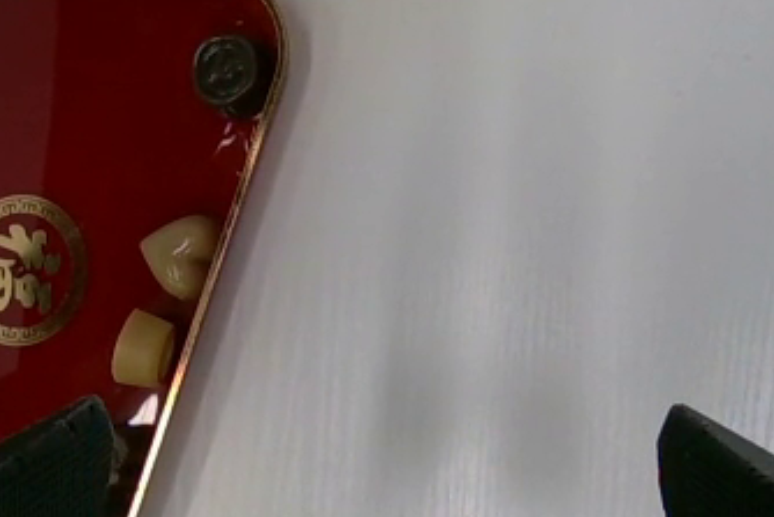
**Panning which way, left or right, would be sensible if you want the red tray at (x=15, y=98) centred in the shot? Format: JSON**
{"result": "left"}

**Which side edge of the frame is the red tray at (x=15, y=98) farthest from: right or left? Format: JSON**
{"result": "right"}

